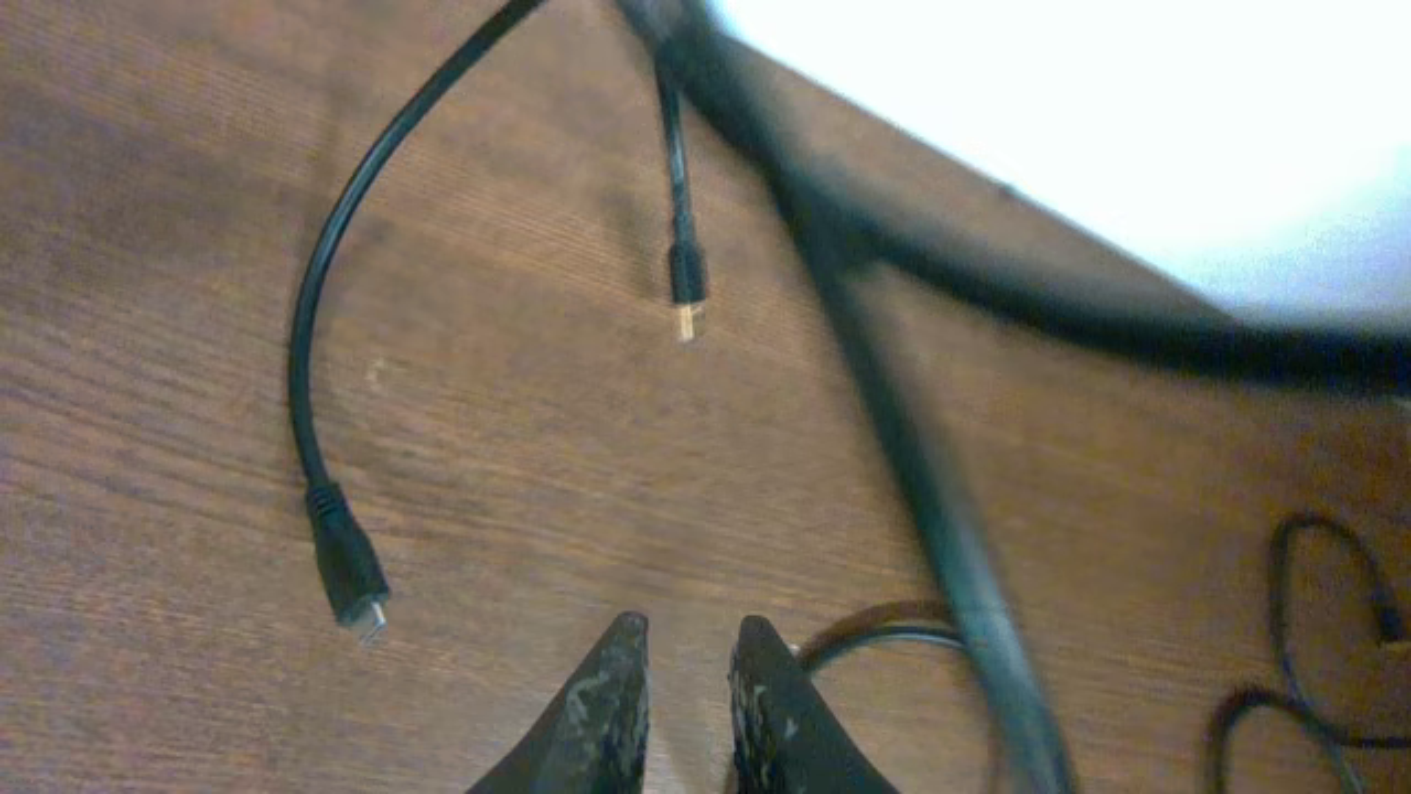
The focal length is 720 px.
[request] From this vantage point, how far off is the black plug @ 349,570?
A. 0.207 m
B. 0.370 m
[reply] A
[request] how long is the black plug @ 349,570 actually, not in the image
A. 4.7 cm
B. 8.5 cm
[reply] A
